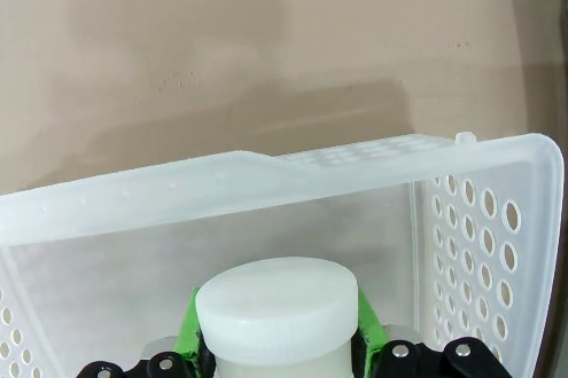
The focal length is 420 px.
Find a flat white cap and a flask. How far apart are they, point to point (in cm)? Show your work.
Flat white cap: pixel (280, 309), depth ≈ 11.6 cm
Flask: pixel (280, 372), depth ≈ 11.2 cm
Difference across the image ≈ 1.8 cm
Depth difference = 11.6 − 11.2 = 0.4 cm
Total distance = √(difference across the image² + depth difference²) = √(1.8² + 0.4²) = 1.8 cm
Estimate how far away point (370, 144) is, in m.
0.143
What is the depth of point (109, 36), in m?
0.142
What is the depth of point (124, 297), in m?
0.173
